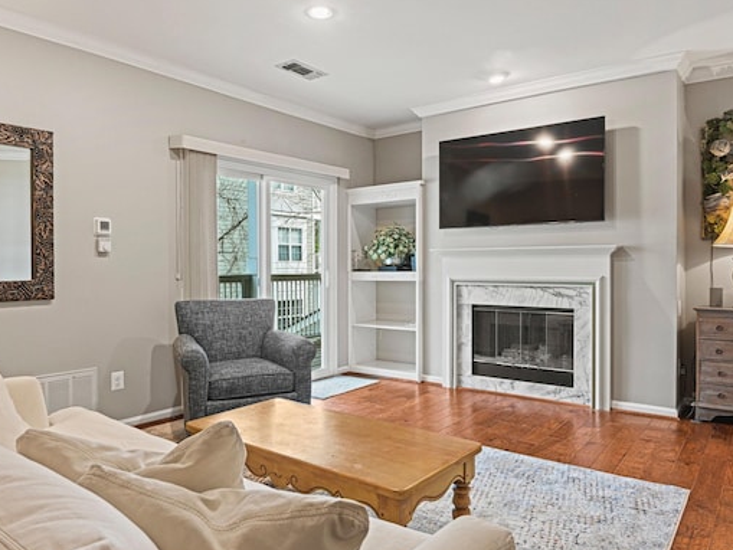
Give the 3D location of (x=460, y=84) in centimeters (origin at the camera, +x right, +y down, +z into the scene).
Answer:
(76, -156, 461)

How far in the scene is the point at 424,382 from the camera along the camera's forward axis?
5.36 m

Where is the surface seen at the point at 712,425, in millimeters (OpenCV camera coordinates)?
(2373, 1035, 3943)

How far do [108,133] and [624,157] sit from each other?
3738 millimetres

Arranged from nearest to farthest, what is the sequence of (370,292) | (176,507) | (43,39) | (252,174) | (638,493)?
(176,507), (638,493), (43,39), (252,174), (370,292)

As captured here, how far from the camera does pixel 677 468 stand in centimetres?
313

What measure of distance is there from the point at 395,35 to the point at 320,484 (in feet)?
9.23

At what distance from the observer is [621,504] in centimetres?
264

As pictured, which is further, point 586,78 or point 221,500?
point 586,78

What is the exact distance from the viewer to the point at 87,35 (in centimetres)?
351

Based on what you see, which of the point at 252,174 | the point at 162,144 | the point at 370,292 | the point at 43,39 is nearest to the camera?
the point at 43,39

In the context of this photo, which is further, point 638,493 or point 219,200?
point 219,200

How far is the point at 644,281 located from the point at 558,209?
32.7 inches

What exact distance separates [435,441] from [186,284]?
252cm

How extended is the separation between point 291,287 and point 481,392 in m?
1.97

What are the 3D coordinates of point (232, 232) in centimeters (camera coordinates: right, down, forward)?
(-111, -35, 462)

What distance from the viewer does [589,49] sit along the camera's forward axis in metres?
3.90

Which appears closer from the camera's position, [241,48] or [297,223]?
[241,48]

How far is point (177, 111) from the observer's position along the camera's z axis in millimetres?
4131

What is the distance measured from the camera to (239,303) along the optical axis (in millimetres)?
4114

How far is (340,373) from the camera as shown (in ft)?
18.8

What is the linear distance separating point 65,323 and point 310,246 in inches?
97.9

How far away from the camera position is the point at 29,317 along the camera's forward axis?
3298 mm
